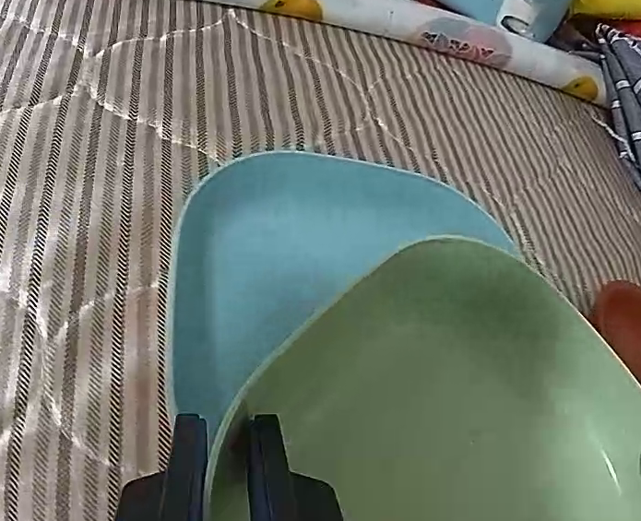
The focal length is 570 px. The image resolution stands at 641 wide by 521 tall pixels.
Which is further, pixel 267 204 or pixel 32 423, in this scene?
pixel 267 204

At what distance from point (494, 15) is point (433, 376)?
344mm

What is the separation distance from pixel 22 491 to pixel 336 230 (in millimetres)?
145

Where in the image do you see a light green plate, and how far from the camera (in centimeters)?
(463, 430), 15.5 centimeters

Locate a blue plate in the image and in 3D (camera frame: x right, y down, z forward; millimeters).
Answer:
(307, 237), at (-5, -9, 213)

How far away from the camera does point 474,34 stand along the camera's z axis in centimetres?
36.3

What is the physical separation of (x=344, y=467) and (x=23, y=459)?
0.316 ft

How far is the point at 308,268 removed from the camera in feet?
0.677

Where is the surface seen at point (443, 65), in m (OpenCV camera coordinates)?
(0.087, -0.132, 0.368)

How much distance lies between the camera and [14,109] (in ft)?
0.720

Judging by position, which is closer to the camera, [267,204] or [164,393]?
[164,393]

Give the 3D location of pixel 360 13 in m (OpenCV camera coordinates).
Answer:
(0.029, -0.154, 0.333)

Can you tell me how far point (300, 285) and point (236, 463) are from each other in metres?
0.097

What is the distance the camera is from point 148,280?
19.8 centimetres

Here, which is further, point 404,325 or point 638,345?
point 638,345

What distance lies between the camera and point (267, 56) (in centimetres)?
30.1

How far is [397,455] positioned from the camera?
0.145 metres

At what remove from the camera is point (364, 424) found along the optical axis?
0.143 meters

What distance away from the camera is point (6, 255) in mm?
181
